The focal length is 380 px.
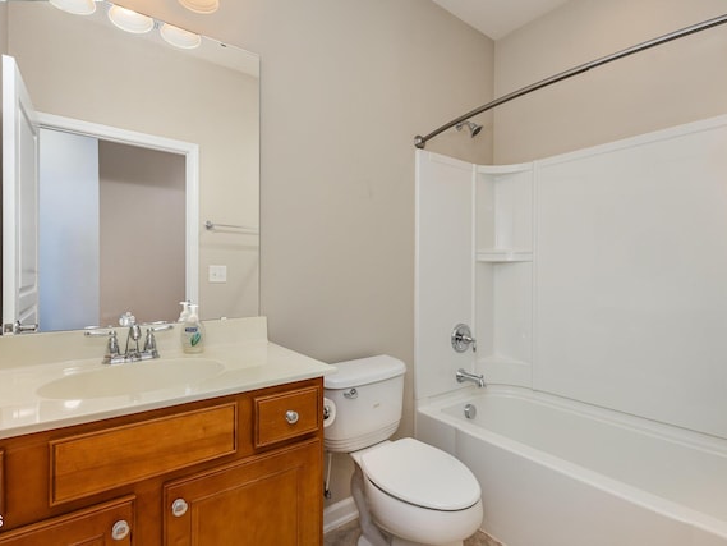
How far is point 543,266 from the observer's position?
2.22 metres

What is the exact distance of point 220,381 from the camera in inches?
40.6

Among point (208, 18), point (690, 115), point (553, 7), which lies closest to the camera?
point (208, 18)

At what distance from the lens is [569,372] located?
2.10 metres

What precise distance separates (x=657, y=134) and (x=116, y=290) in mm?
2377

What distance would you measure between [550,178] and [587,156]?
22cm

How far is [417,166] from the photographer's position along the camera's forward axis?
6.85ft

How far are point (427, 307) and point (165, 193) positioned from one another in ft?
4.55

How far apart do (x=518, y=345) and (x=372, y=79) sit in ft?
5.66

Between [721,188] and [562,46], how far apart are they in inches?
46.9

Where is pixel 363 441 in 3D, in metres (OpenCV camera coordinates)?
(0.00, 0.69, 1.58)

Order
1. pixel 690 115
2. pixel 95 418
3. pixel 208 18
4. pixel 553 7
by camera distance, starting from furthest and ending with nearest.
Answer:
pixel 553 7 > pixel 690 115 > pixel 208 18 > pixel 95 418

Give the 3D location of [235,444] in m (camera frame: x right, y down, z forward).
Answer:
(-0.33, 0.44, 1.00)

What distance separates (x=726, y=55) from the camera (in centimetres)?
167

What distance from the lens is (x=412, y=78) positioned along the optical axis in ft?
6.81

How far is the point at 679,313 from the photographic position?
1.73 metres

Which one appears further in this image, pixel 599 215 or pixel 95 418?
pixel 599 215

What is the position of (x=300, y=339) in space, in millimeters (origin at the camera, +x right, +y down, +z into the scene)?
(-275, 293, 1701)

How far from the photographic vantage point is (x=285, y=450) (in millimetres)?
1099

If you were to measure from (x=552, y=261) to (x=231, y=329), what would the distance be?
1.76 meters

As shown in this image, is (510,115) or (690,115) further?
(510,115)

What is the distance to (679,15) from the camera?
180 cm
